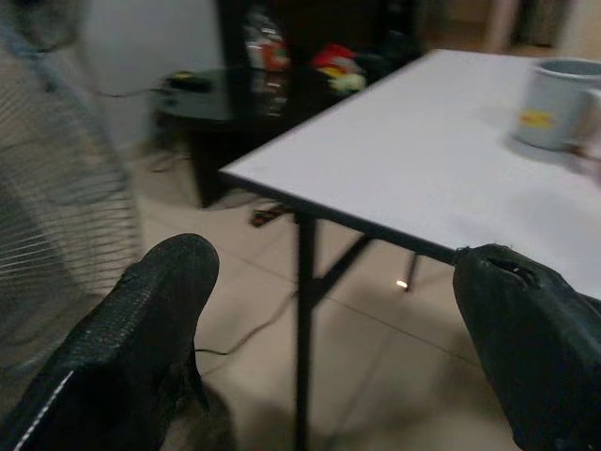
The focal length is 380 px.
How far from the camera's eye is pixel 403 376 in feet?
2.854

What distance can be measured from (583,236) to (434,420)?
65.3cm

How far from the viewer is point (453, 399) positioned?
0.832m

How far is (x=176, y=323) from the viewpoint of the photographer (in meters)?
0.074

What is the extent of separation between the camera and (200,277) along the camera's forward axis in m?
0.090

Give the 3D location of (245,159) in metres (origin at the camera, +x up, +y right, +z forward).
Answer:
(0.073, -0.063, 0.414)

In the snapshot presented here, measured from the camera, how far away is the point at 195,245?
0.297 ft

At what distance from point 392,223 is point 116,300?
0.276 meters

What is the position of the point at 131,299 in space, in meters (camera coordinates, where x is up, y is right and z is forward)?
(-0.013, -0.030, 0.066)

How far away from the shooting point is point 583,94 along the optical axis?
0.359m

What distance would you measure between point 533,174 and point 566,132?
65 mm

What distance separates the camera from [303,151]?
1.392 ft

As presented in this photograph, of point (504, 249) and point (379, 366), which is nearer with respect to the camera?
point (504, 249)

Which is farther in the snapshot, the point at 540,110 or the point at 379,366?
the point at 379,366

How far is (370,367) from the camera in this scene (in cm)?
88.7

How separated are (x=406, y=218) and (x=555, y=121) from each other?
20.7 centimetres

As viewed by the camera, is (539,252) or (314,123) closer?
(539,252)

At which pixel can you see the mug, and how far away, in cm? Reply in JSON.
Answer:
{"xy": [561, 103], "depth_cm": 37.5}
